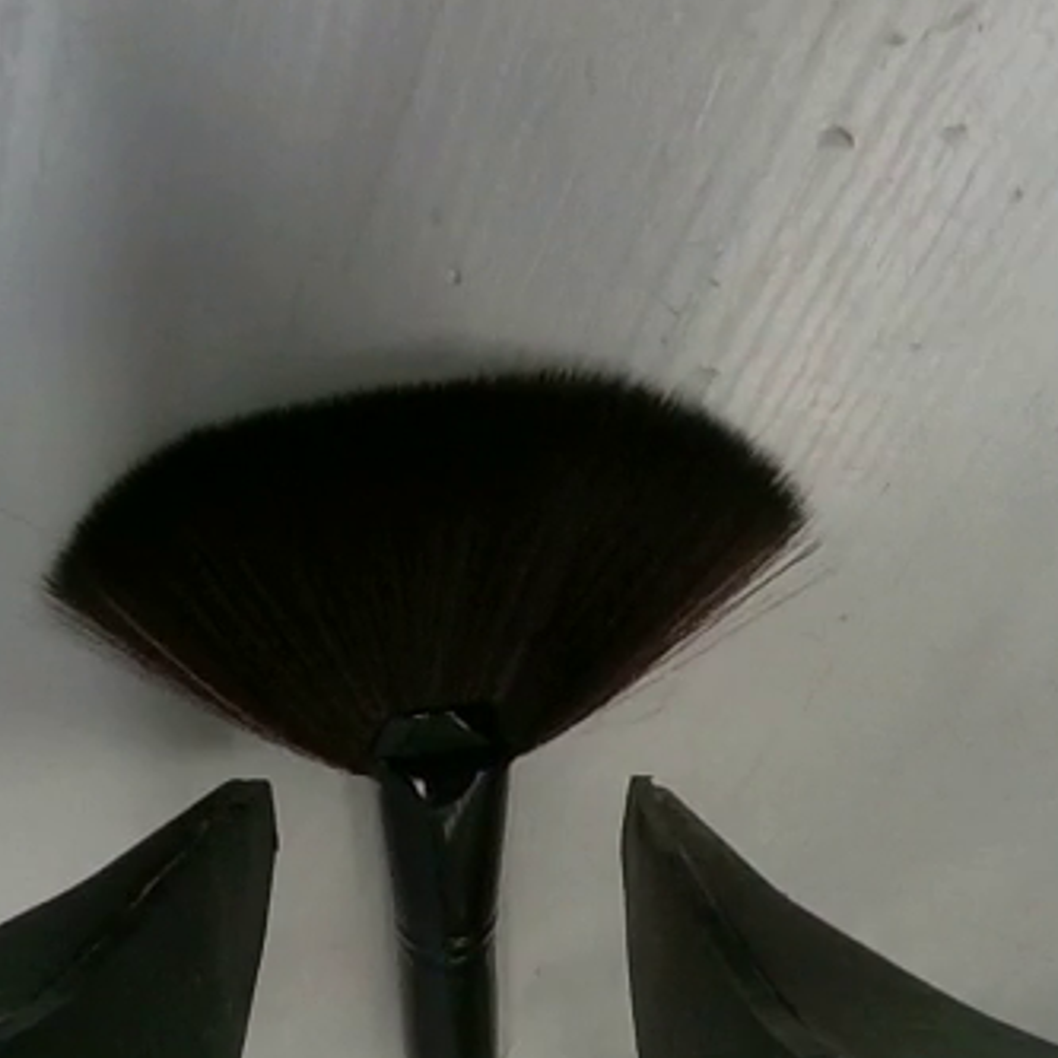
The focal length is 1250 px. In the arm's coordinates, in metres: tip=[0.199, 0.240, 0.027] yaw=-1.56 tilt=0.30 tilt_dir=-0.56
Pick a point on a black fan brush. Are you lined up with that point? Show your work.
Black fan brush: at (408, 583)
Going straight down, the gripper lands at: (442, 796)
Gap right in the image ≈ -0.003 m
Gap up in the image ≈ 0.028 m
Image right, in the arm's axes = (cos(yaw), sin(yaw)) = (cos(-1.56), sin(-1.56)) = (0.011, -1.000)
Image up, in the arm's axes = (-sin(yaw), cos(yaw)) = (1.000, 0.011)
Move = gap right · image right + gap up · image up = -0.003 · (0.011, -1.000) + 0.028 · (1.000, 0.011) = (0.028, 0.003) m
Target = tip + move = (0.199, 0.240) + (0.028, 0.003) = (0.227, 0.243) m
Distance to move = √(0.028² + 0.003²) = 0.028 m
Lined up (within 0.02 m)? 0.028 ≥ 0.02, so no
